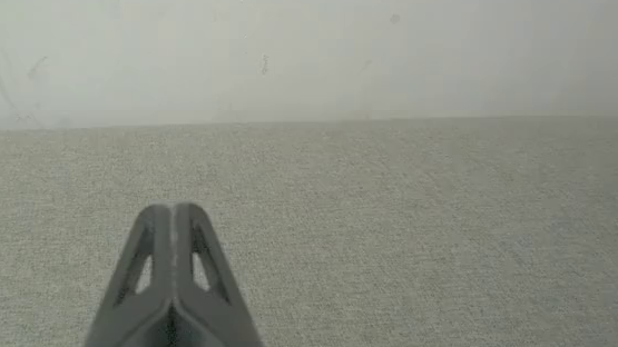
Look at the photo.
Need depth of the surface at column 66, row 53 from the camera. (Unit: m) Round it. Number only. 0.49
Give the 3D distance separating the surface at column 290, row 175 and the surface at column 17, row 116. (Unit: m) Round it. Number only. 0.32
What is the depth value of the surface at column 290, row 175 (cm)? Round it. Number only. 37
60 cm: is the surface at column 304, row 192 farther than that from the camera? no
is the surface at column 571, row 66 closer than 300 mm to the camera no
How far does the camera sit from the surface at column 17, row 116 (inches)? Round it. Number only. 20
